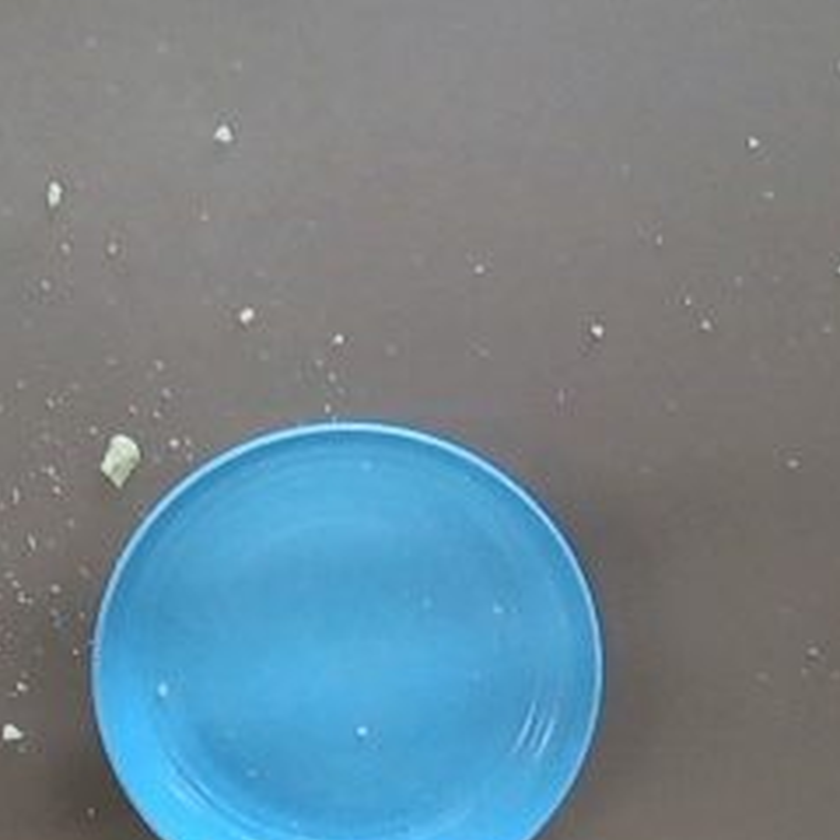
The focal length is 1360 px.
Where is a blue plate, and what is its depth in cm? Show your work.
Position in the image: (351, 649)
Edge pixels: (96, 670), (600, 670)
Size in pixels = 600 − 96 = 504 px
Actual size ≈ 19.7 cm
Depth = focal length × actual size / size in pixels = 1360 × 19.7 / 504 = 53.2 cm
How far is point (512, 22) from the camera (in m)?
0.512
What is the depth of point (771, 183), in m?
0.520
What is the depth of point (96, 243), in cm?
52.5
